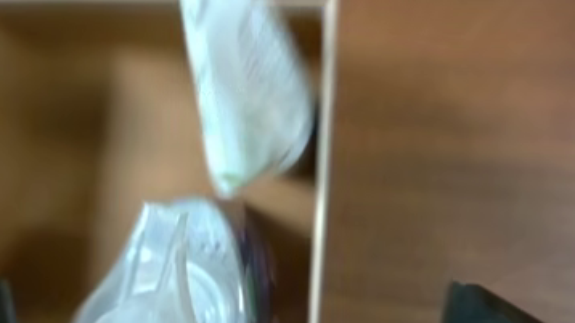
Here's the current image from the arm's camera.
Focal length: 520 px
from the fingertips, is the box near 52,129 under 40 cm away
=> yes
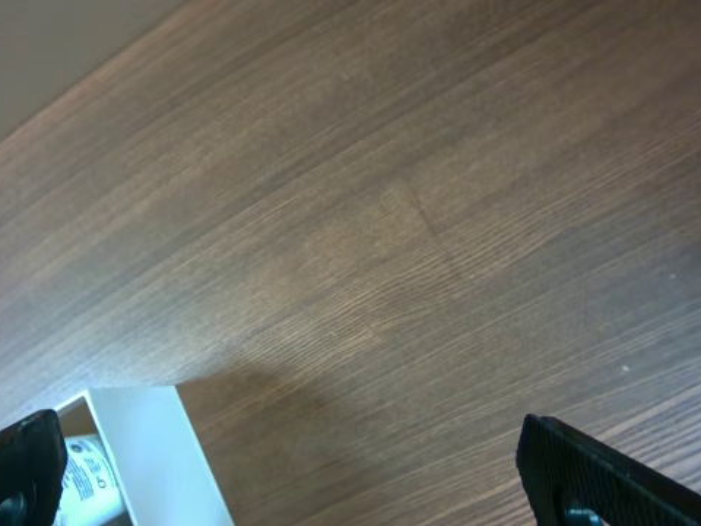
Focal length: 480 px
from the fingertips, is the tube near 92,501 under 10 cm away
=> no
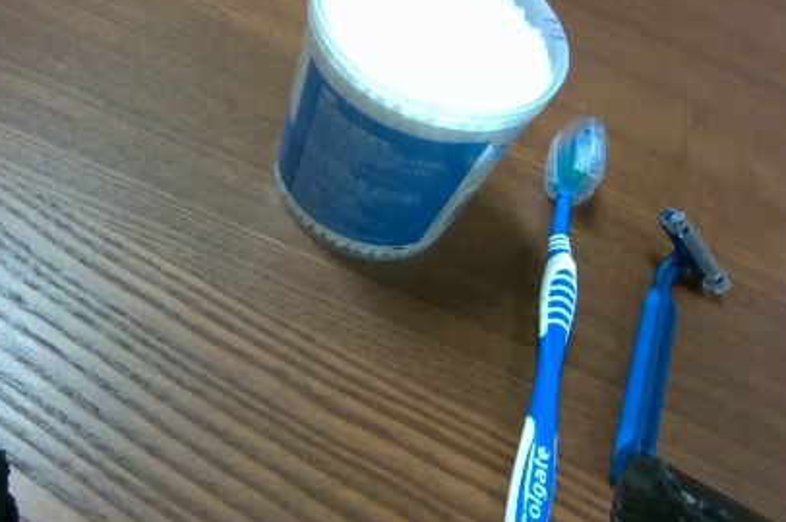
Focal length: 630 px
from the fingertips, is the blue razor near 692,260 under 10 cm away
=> no
